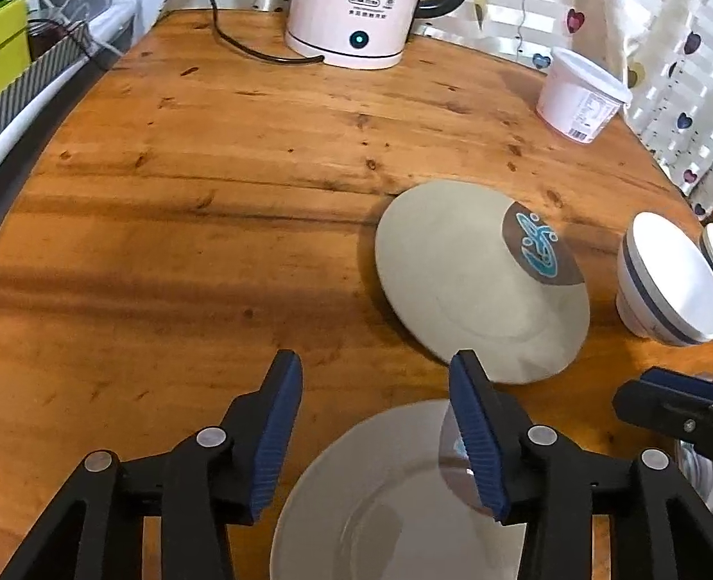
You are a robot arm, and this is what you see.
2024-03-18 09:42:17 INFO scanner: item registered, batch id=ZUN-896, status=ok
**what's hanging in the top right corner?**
a curtain with hearts on it

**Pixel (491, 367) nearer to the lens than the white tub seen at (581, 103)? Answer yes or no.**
yes

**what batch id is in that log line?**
ZUN-896

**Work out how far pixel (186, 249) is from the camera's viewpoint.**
~21.6 centimeters

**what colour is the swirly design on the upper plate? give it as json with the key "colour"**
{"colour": "blue"}

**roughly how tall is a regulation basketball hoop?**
10 feet, about 3.05 m

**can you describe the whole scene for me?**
a wooden tabletop holds two plates, some bowls off to the right, a small tub and a pale pink appliance at the back. black gripper fingers with blue pads reach in from the bottom and right. a light curtain with heart shapes hangs in the top right corner.

